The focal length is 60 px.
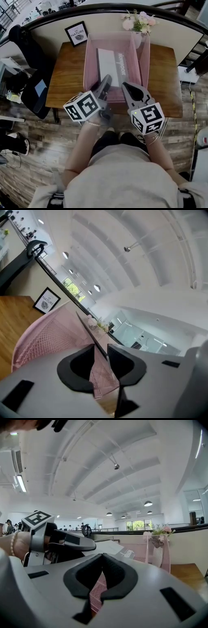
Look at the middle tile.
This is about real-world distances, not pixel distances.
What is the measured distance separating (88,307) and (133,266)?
16.727ft

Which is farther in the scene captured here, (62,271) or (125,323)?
(62,271)

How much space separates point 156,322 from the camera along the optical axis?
2.817 meters

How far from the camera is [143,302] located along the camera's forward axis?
79.55 inches

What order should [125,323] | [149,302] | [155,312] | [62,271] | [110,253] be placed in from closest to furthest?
[155,312]
[149,302]
[110,253]
[125,323]
[62,271]

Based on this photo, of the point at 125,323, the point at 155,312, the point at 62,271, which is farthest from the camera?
the point at 62,271

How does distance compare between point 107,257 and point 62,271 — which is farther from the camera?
point 62,271

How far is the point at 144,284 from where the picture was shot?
103.55 inches

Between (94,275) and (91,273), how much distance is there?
0.409m

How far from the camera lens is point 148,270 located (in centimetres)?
191.6

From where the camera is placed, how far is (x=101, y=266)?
11.734 feet

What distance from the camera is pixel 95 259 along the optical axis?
3309 mm

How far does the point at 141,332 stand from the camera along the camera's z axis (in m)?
3.320

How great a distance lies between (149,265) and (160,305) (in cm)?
157.8

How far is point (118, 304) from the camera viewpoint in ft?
10.444

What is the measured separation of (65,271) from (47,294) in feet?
22.447

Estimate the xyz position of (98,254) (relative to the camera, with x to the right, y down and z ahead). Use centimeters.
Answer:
(-28.1, -344.5, 288.7)

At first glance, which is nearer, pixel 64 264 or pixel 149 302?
pixel 149 302

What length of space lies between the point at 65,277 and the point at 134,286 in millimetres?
6182

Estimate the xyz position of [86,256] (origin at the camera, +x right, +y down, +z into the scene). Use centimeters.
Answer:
(-114.7, -396.8, 339.3)

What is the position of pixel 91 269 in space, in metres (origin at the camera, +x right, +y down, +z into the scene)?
(-0.983, -3.508, 4.294)

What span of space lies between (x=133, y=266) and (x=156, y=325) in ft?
10.163

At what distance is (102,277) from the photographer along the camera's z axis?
4377 millimetres
